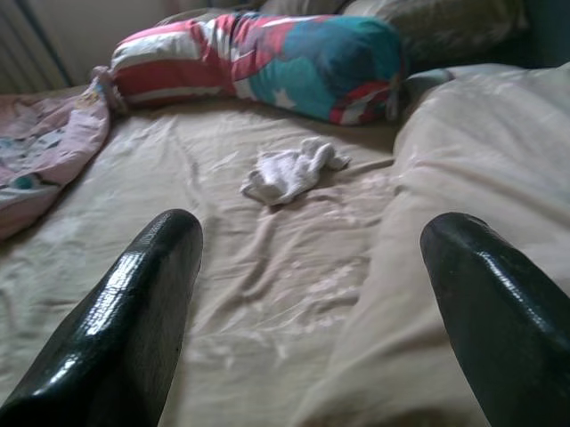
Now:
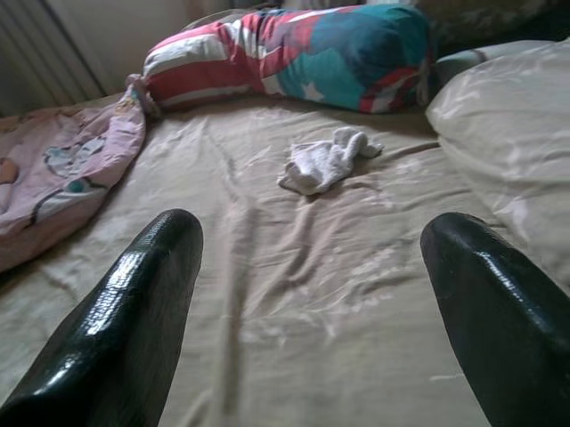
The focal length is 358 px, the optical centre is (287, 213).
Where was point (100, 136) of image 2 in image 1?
[59, 129]
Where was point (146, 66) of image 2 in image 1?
[114, 59]
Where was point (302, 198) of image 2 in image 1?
[264, 208]
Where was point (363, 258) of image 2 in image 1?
[321, 275]
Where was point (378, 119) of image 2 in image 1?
[346, 131]
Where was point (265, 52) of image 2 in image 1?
[238, 55]
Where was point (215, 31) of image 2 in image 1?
[188, 29]
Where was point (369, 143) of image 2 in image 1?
[336, 155]
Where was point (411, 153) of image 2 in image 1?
[377, 168]
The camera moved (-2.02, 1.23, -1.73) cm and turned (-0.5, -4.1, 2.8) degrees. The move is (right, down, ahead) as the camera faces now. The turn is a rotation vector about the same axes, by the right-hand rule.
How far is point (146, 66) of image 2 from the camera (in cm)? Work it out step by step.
Match in image 1: (114, 59)
Lens distortion: small
With the camera's turn undone = (114, 59) rotated by (0.5, 4.1, -2.8) degrees = (137, 68)
Parallax in x = 137 − 146 = -9 px, too small to triangulate
Depth by eye ≈ 102.1 cm
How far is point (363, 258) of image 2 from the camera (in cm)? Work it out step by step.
Match in image 1: (321, 275)
Lens distortion: small
With the camera's turn undone = (321, 275) rotated by (0.5, 4.1, -2.8) degrees = (350, 270)
Parallax in x = 350 − 363 = -13 px
Pixels from centre = 350 − 287 = 63 px
Depth = (focal length × move right − pixels from centre × move ahead) / parallax = (358 × (-2.02) − 63 × (-1.73)) / (-13) = (-723.16 − (-108.99)) / (-13) = -614.17 / (-13) = 47.2 cm
